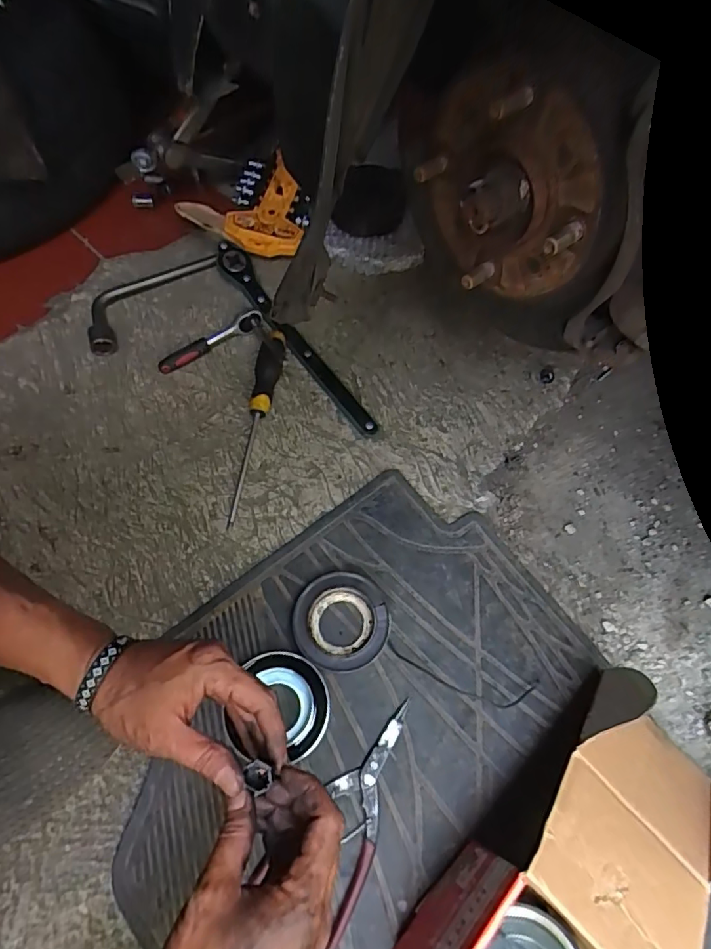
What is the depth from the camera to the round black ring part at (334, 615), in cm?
51.2
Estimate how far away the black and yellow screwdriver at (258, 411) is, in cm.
59.7
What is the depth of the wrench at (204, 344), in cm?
64.6
